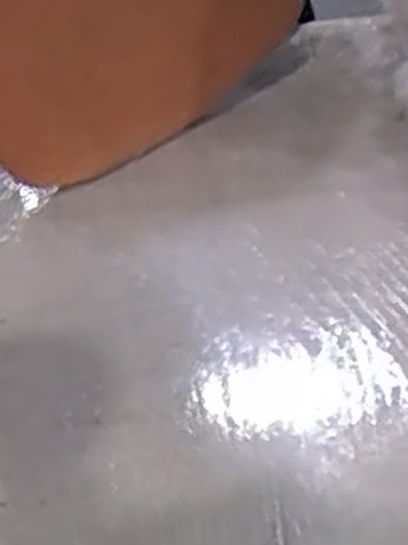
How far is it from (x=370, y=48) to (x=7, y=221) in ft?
1.788

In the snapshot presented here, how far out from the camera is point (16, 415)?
0.655 m

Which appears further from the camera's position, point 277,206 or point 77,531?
point 277,206

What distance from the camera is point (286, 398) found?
2.211 feet

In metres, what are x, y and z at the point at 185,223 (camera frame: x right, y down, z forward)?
(-0.021, -0.049, 0.889)

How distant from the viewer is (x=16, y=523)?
1.858 ft

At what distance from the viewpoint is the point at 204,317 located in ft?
2.484

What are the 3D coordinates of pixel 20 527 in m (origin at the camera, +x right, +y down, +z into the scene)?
(-0.129, 0.179, 0.564)

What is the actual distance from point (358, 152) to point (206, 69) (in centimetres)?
19.1

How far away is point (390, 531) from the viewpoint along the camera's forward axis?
1.858 ft

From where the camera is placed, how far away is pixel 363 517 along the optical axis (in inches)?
22.81

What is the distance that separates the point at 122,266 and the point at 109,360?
13.3cm

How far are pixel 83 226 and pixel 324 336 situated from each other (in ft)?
0.942

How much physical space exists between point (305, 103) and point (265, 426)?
1.887 ft

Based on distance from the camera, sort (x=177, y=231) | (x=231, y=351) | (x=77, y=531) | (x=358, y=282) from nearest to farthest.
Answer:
1. (x=77, y=531)
2. (x=231, y=351)
3. (x=358, y=282)
4. (x=177, y=231)

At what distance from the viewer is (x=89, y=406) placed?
2.164 feet

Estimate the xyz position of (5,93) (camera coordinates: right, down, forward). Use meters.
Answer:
(-0.206, -0.184, 0.887)

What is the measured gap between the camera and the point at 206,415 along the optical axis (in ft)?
2.140

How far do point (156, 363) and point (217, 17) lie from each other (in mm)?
454

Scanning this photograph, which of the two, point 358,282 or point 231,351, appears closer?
point 231,351

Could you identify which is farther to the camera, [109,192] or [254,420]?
[109,192]

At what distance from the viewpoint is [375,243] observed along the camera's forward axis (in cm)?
83.9

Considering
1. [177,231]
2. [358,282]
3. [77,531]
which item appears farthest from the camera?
[177,231]
